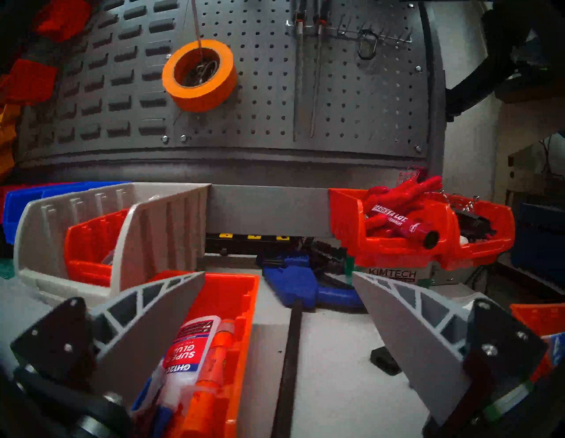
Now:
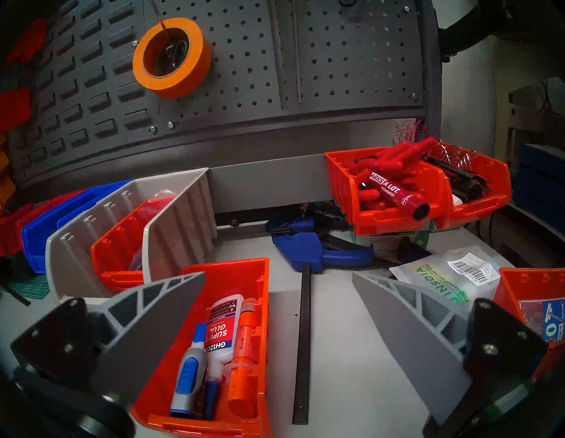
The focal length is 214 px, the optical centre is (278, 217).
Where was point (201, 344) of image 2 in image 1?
[163, 362]
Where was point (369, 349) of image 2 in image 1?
[366, 397]
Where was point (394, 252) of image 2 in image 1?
hidden
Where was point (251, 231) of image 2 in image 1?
[240, 262]
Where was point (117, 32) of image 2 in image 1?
[154, 41]
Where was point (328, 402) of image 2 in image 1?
out of view
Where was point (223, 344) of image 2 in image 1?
[188, 367]
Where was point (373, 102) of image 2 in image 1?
[379, 150]
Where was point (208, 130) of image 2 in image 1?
[219, 150]
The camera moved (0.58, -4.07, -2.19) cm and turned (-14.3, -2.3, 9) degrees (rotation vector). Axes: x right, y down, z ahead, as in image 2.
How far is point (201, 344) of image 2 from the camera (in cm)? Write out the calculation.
Match in image 1: (163, 362)
Lens distortion: too large to triangulate
Depth ≈ 19.8 cm
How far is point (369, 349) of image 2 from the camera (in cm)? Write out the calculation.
Match in image 1: (366, 397)
Lens distortion: too large to triangulate
Depth ≈ 19.9 cm
